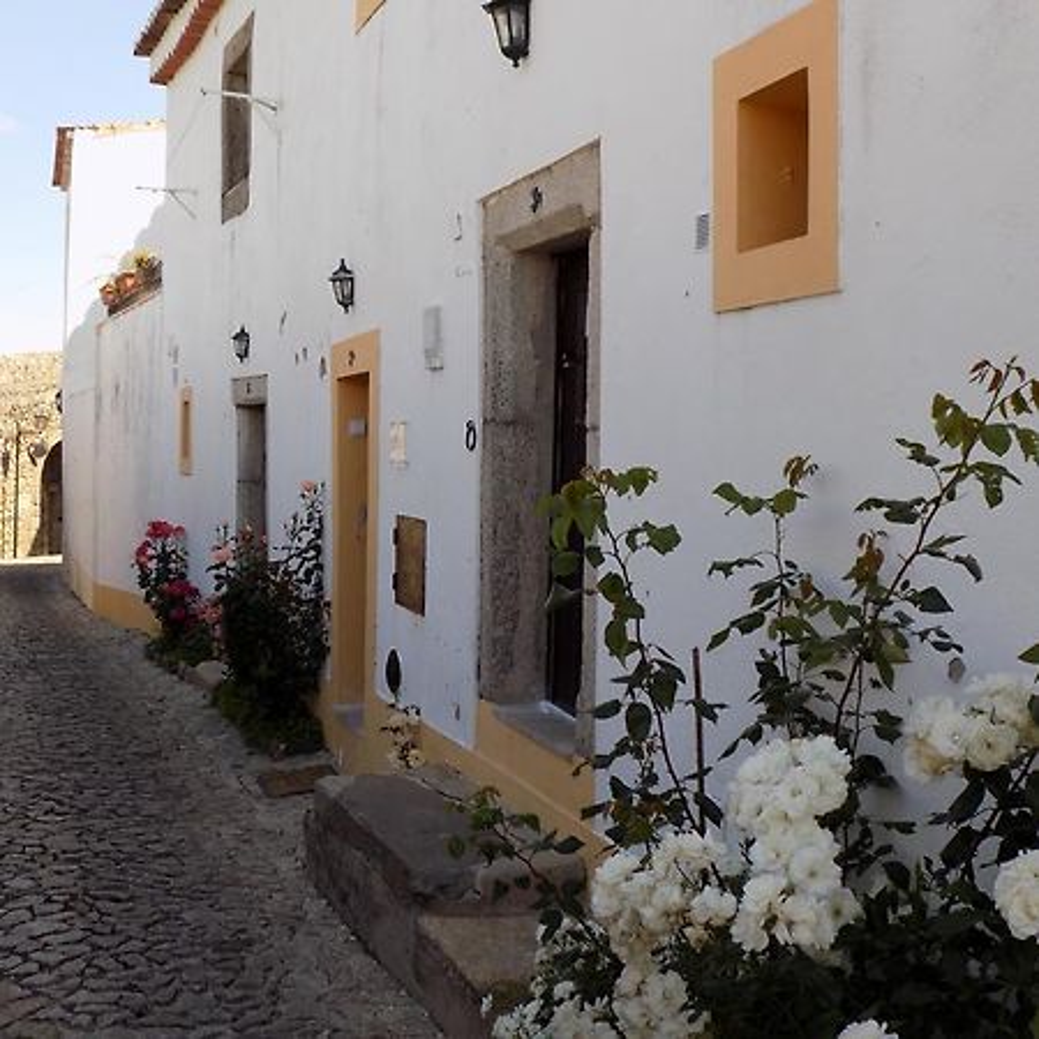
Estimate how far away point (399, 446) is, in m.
6.293
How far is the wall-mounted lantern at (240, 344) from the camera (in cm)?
984.4
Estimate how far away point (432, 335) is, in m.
5.730
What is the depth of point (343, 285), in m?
7.090
